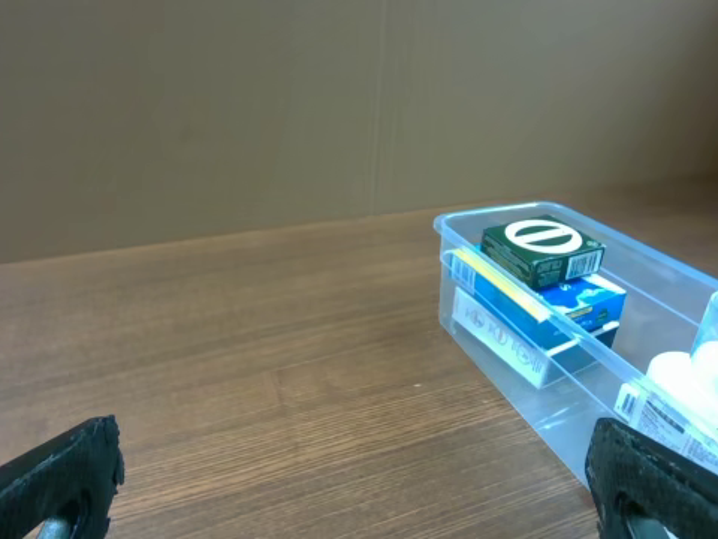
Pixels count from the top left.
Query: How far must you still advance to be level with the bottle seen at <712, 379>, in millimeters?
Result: 105 mm
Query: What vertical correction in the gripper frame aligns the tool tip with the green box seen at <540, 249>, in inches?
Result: 2.7 in down
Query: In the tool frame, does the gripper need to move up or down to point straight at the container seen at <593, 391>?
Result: down
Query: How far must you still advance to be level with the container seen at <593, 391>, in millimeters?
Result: 137 mm
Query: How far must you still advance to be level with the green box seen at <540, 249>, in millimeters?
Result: 251 mm
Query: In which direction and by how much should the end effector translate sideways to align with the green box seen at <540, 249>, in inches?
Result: 5.2 in to the right
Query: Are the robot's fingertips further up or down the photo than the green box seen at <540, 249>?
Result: down
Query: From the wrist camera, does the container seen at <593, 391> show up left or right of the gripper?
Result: right
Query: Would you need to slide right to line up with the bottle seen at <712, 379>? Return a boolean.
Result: true
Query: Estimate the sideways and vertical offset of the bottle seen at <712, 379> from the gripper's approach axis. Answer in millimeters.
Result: 163 mm to the right, then 68 mm down
